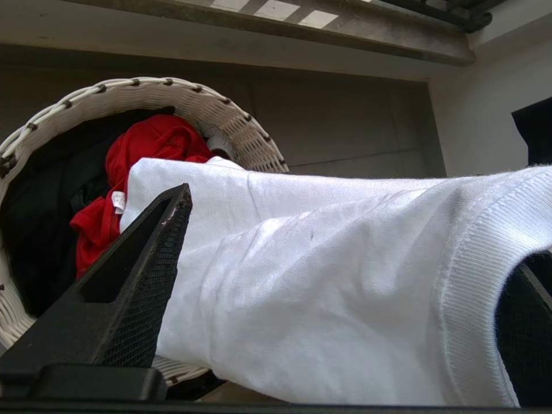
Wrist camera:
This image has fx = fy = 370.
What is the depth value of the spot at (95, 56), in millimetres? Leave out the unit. 688
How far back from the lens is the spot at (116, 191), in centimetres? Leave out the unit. 42.8
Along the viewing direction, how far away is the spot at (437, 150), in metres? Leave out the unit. 1.339
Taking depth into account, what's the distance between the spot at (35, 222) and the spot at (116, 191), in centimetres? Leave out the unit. 8.7
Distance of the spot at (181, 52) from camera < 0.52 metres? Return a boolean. False
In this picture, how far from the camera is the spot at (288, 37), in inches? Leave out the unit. 29.4
